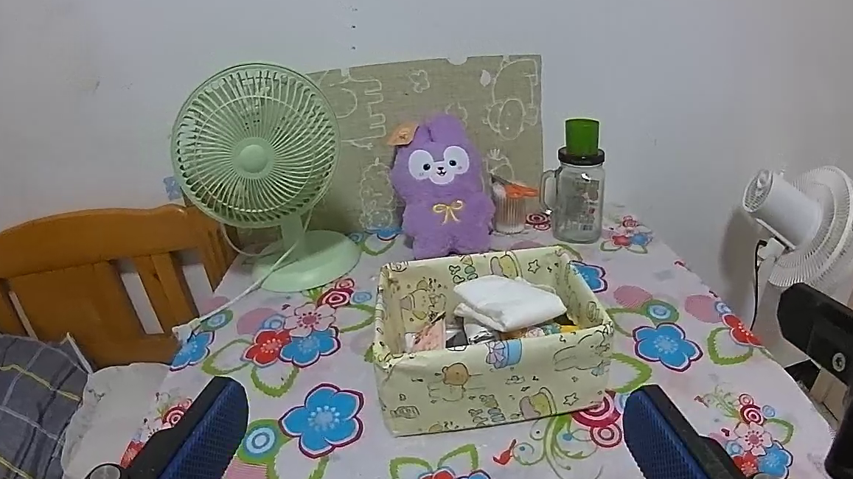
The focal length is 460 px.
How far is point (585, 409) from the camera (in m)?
0.40
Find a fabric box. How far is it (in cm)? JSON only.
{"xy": [493, 385], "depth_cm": 35.5}
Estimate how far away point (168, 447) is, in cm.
7.9
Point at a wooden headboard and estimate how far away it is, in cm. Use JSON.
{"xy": [74, 273], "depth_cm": 75.1}
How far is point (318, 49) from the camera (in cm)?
66.1
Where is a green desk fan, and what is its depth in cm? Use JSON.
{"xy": [257, 163], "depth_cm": 50.5}
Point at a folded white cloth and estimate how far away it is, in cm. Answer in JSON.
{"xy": [509, 303], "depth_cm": 39.7}
